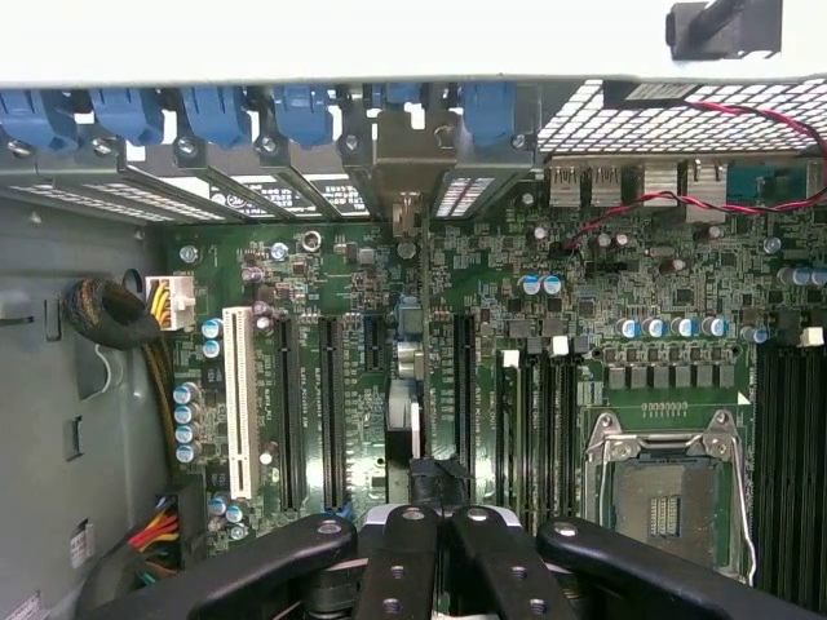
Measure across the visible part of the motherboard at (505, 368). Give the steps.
Physical span ≈ 27.4 cm
Endpoints: (174, 351), (757, 381)
Apparent span = √((757 - 174)² + (381 - 351)²) = 584 px
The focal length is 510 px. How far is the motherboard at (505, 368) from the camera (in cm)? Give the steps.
Depth = focal length · physical span / apparent span = 510 · 27.4 / 584 = 23.9 cm
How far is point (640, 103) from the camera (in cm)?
10.5
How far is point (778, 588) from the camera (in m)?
0.243
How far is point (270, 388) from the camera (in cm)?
23.5
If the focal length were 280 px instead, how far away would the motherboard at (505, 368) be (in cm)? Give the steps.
Depth = focal length · physical span / apparent span = 280 · 27.4 / 584 = 13.1 cm
